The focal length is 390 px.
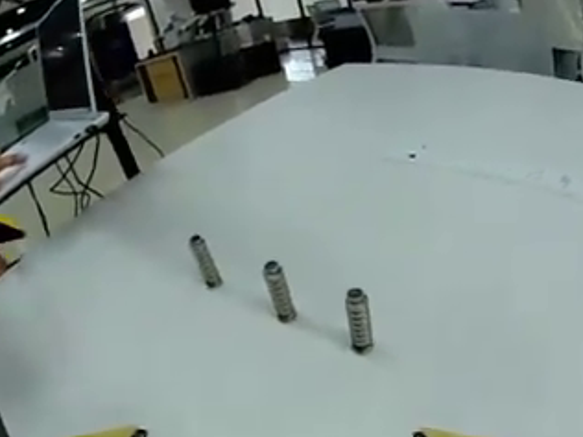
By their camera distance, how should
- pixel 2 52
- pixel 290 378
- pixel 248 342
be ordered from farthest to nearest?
pixel 2 52 > pixel 248 342 > pixel 290 378

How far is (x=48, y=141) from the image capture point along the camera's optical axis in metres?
0.605

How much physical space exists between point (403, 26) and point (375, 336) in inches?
68.57

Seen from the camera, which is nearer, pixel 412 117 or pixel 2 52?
pixel 412 117

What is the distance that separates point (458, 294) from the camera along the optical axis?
307mm

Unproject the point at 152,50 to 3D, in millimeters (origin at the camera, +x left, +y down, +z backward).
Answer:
(2112, -2679, -5446)

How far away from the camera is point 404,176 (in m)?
0.495

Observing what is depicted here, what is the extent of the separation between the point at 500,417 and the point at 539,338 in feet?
0.257

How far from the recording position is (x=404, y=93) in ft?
2.663

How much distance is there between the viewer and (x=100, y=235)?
1.834ft

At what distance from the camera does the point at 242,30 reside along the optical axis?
4935 millimetres

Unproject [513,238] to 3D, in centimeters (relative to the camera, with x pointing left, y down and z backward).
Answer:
(-22.4, 1.4, -34.9)

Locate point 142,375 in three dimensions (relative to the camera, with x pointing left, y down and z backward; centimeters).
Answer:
(12.9, 13.4, -30.3)

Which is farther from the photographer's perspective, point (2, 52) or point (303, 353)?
point (2, 52)

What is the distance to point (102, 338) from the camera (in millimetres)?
354

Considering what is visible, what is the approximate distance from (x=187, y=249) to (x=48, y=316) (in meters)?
0.200

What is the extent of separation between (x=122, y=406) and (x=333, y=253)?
246mm

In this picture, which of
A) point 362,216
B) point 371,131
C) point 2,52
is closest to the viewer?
point 362,216

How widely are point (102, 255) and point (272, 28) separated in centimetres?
539.8

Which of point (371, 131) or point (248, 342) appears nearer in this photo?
point (248, 342)

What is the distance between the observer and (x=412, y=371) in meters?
0.255

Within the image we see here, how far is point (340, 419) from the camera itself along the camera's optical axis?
236mm

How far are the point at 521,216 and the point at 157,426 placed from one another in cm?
40.8
